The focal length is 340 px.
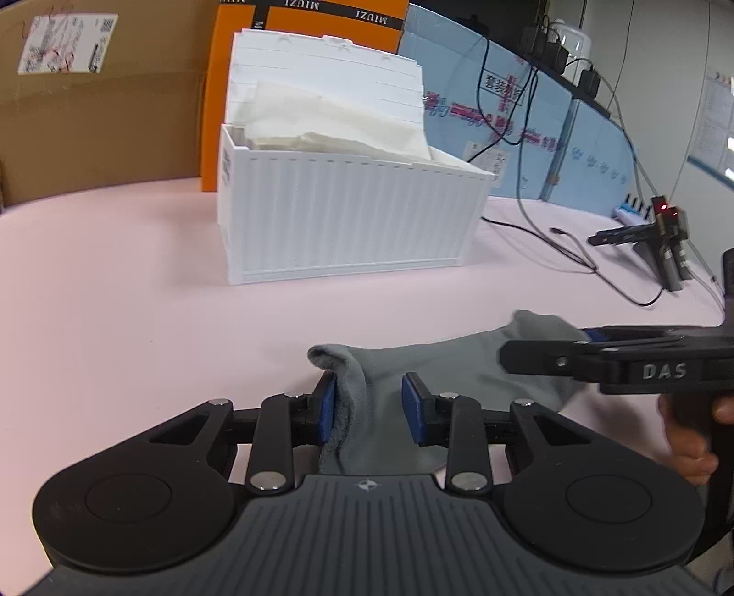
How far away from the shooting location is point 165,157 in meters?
0.358

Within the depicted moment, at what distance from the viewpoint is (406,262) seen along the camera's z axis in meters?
0.292

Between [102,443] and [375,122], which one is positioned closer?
[102,443]

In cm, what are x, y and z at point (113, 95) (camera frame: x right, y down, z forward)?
(-30.3, -24.3, 26.8)

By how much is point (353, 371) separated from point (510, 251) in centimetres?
32.3

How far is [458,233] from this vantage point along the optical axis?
299 mm

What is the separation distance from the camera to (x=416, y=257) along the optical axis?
0.961ft

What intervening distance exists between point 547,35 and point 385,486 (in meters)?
0.795

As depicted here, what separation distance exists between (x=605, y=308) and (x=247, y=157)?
1.296 ft

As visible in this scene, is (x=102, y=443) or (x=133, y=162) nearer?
(x=102, y=443)

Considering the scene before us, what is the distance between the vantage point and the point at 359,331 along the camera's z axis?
21.8 centimetres

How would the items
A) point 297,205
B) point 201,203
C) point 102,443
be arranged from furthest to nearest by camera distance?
point 201,203, point 297,205, point 102,443

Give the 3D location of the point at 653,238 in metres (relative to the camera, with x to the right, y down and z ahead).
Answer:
(0.537, -0.115, 0.470)

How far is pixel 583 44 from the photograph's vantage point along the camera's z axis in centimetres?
148.1

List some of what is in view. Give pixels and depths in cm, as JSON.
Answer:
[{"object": "pink table", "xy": [114, 298], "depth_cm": 18.8}, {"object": "white ribbed box", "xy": [348, 220], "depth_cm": 24.1}, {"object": "grey cloth", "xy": [440, 367], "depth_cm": 18.3}, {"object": "brown carton", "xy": [100, 114], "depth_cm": 27.3}]

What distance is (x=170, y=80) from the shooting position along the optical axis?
0.296 metres

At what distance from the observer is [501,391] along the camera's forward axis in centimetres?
17.5

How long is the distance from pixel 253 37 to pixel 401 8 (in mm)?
174
